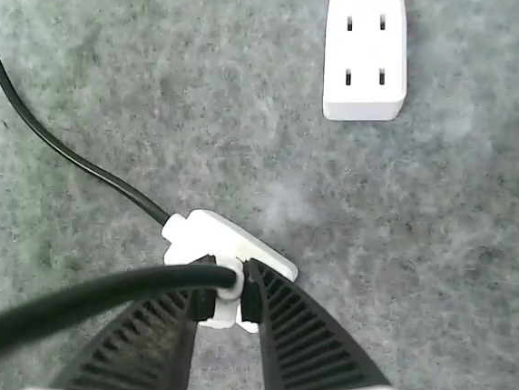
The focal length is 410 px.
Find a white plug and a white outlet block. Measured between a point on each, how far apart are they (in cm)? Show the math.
White plug: pixel (224, 305), depth ≈ 12.8 cm
White outlet block: pixel (366, 51), depth ≈ 15.1 cm
Difference in the image plane ≈ 10.1 cm
Depth difference = 15.1 − 12.8 = 2.3 cm
Total distance = √(difference in the image plane² + depth difference²) = √(10.1² + 2.3²) = 10.4 cm
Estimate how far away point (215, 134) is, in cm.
18.2
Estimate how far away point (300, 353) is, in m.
0.09
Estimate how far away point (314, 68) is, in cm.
17.5
